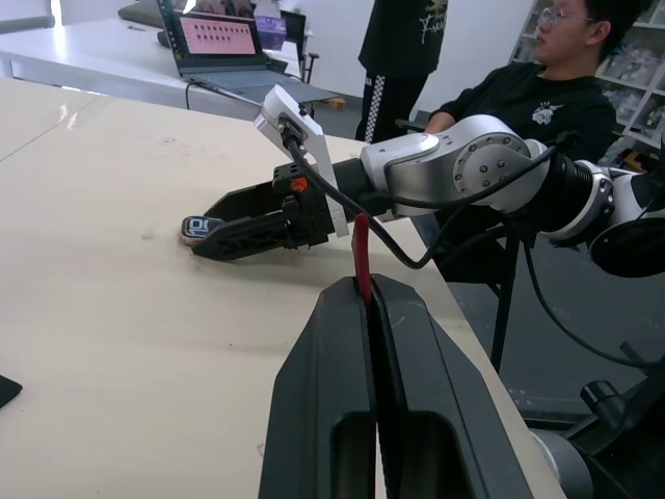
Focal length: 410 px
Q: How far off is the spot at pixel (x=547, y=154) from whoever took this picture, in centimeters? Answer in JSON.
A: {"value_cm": 29}
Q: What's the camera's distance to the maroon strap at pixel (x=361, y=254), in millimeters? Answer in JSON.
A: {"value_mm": 90}
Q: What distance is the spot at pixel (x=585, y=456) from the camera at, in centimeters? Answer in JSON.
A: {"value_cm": 37}
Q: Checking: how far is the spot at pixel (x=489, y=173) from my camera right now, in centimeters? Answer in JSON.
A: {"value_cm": 29}
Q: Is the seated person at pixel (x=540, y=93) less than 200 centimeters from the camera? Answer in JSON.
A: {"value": true}
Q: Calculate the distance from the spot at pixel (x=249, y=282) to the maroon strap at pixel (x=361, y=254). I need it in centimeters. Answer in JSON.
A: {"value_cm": 21}
